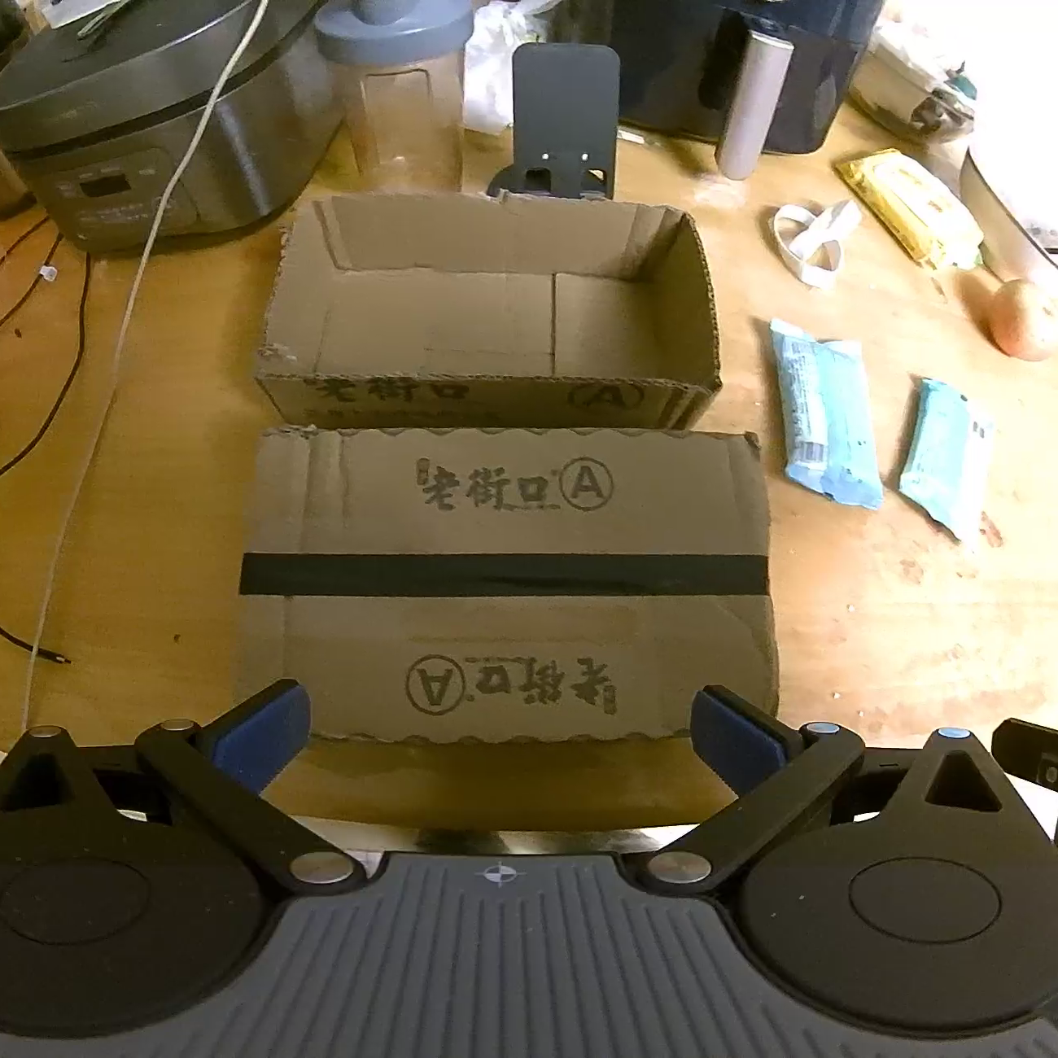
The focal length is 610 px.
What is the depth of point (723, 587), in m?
0.238
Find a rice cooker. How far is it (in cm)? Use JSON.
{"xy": [152, 122], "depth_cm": 24.0}
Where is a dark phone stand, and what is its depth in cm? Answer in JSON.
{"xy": [562, 122], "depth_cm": 30.9}
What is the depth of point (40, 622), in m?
0.307
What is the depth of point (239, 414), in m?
0.351
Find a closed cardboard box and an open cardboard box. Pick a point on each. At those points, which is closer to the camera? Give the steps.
Closed cardboard box: pixel (507, 587), depth ≈ 23.8 cm
Open cardboard box: pixel (494, 300), depth ≈ 36.7 cm
Compare the depths: 23.8 < 36.7
Answer: closed cardboard box
